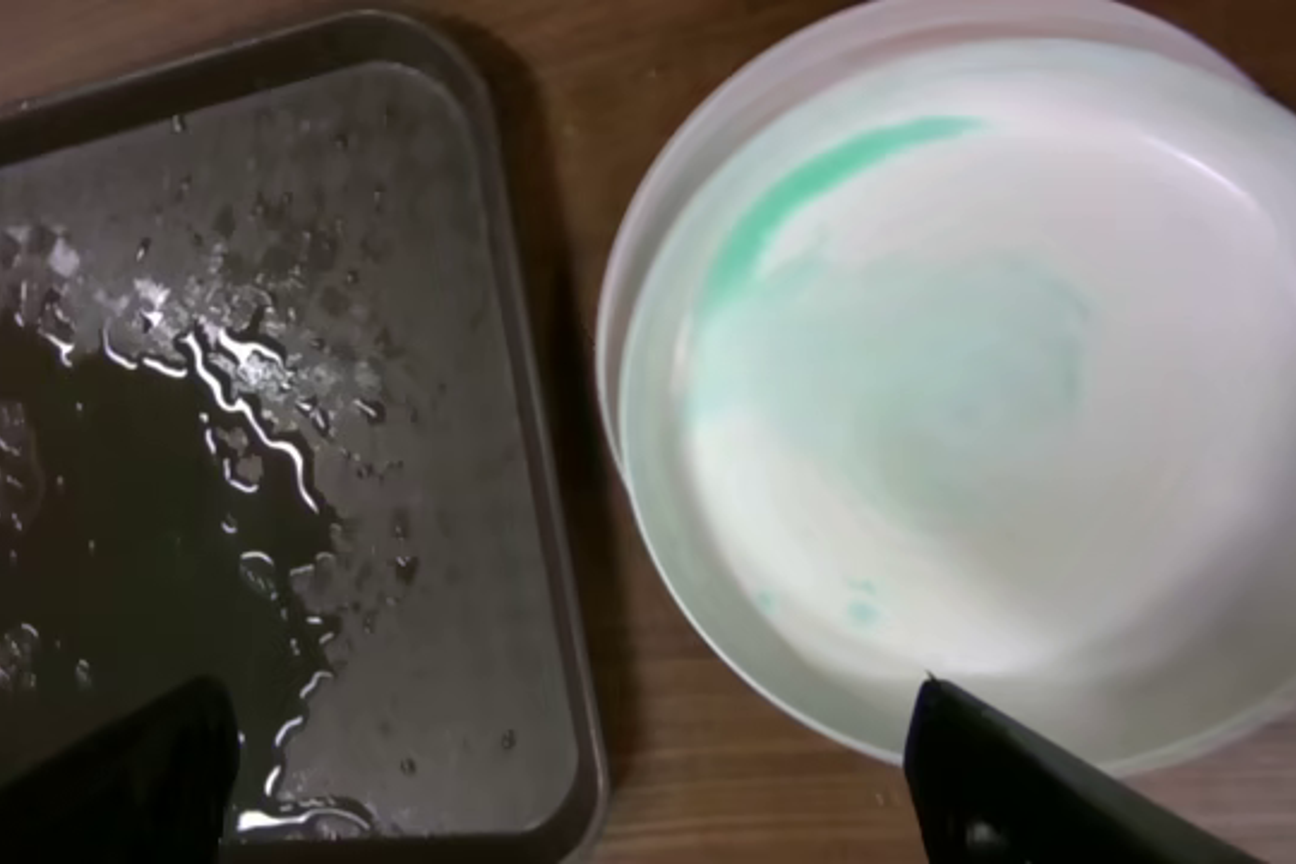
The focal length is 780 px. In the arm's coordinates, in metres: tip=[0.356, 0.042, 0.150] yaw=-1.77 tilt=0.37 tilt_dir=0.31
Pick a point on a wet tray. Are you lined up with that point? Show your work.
Wet tray: at (181, 459)
Spot straight below the gripper: (662, 499)
Gap right in the picture ≈ -0.179 m
Gap up in the picture ≈ 0.004 m
Picture right, in the arm's axes = (cos(yaw), sin(yaw)) = (cos(-1.77), sin(-1.77)) = (-0.198, -0.980)
Picture up, in the arm's axes = (-sin(yaw), cos(yaw)) = (0.980, -0.198)
Move = gap right * picture right + gap up * picture up = -0.179 * (-0.198, -0.980) + 0.004 * (0.980, -0.198) = (0.039, 0.175) m
Target = tip + move = (0.356, 0.042) + (0.039, 0.175) = (0.395, 0.217) m
Distance to move = sqrt(0.039^2 + 0.175^2) = 0.179 m
Lined up (within 0.02 m)? 0.179 >= 0.02, so no
